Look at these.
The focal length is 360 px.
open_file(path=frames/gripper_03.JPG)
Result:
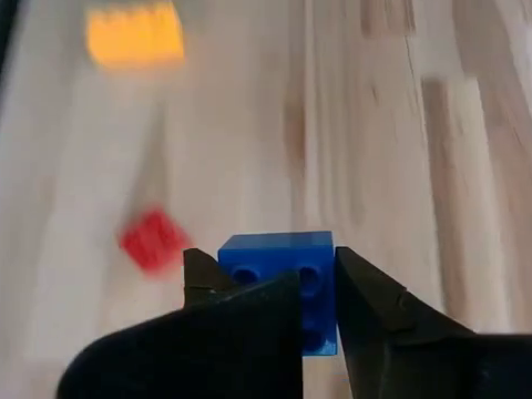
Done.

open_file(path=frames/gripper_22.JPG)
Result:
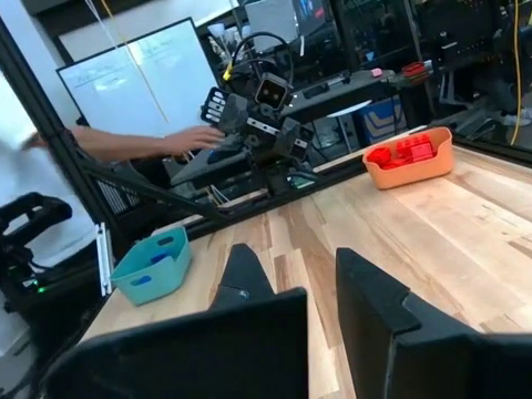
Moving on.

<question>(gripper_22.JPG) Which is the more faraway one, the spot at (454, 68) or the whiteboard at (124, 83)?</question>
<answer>whiteboard at (124, 83)</answer>
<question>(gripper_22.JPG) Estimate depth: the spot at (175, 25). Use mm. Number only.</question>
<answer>3136</answer>
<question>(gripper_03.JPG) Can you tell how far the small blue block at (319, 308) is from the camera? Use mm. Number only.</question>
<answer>99</answer>
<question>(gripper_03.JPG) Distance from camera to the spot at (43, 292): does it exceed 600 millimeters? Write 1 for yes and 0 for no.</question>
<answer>0</answer>
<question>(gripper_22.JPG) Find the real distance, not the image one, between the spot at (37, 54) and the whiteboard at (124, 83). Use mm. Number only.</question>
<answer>709</answer>
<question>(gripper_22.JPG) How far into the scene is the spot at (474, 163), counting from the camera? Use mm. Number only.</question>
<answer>587</answer>
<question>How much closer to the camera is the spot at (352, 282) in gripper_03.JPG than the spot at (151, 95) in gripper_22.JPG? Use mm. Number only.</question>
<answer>3187</answer>
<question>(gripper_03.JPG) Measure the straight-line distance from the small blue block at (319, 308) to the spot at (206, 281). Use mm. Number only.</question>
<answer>34</answer>
